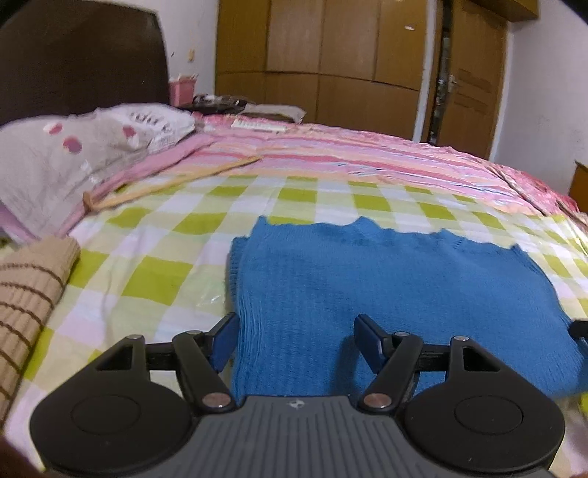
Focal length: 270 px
Can you see whether point <493, 73> or point <144, 377> is farther from the camera?

Point <493, 73>

Can you see whether point <128, 143> or point <137, 202> is farther from the camera?

Point <128, 143>

Can you see whether point <249, 145> or point <476, 120> is farther from the camera?

Point <476, 120>

